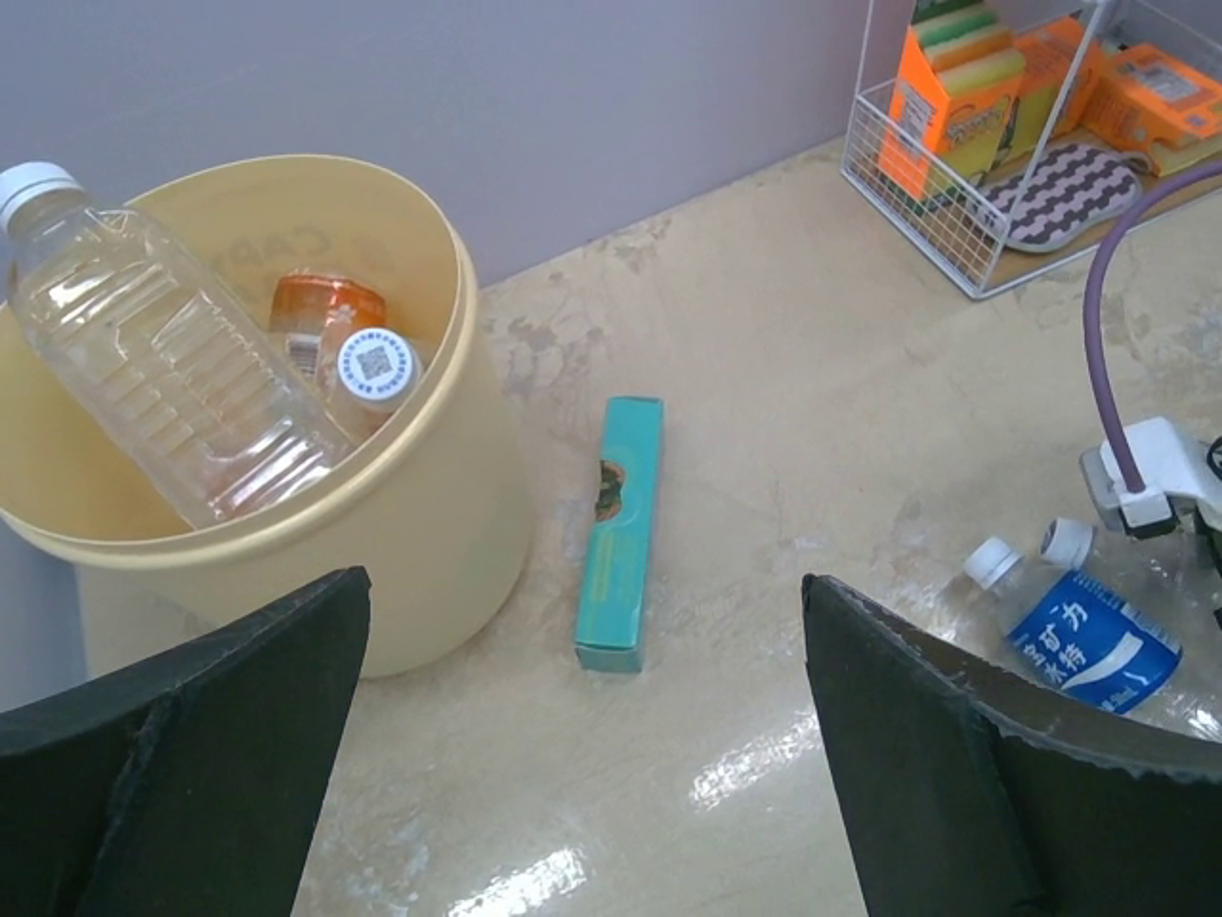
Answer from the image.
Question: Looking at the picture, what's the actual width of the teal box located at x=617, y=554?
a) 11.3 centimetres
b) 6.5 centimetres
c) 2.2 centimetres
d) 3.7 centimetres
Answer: d

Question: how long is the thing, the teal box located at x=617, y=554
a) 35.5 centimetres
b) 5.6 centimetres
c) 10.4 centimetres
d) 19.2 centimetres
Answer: d

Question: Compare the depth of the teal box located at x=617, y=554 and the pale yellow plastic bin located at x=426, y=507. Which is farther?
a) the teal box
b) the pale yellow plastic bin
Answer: a

